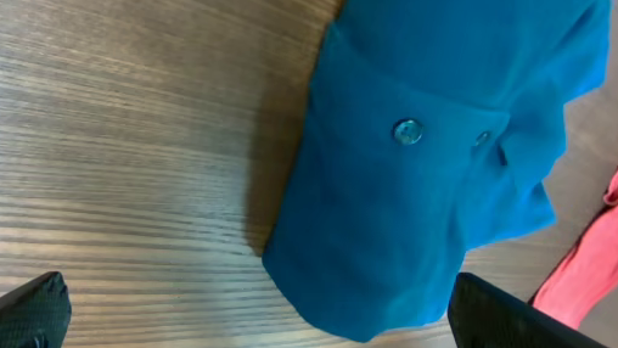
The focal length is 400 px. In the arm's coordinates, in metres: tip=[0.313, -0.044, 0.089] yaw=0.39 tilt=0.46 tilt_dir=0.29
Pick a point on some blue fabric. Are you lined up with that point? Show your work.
Blue fabric: pixel (465, 46)
Going straight down, the gripper lands at: (156, 125)
Error right in the picture ~ 0.116 m
Error up in the picture ~ 0.037 m
Picture right, in the arm's axes = (cos(yaw), sin(yaw)) = (cos(0.39), sin(0.39)) = (0.925, 0.380)
Picture up, in the arm's axes = (-sin(yaw), cos(yaw)) = (-0.380, 0.925)
Move = error right * picture right + error up * picture up = 0.116 * (0.925, 0.380) + 0.037 * (-0.380, 0.925) = (0.093, 0.078) m
Target = tip + move = (0.313, -0.044) + (0.093, 0.078) = (0.406, 0.034) m
Length of the move = sqrt(0.093**2 + 0.078**2) = 0.121 m
Lined up (within 0.02 m)? 0.121 >= 0.02, so no
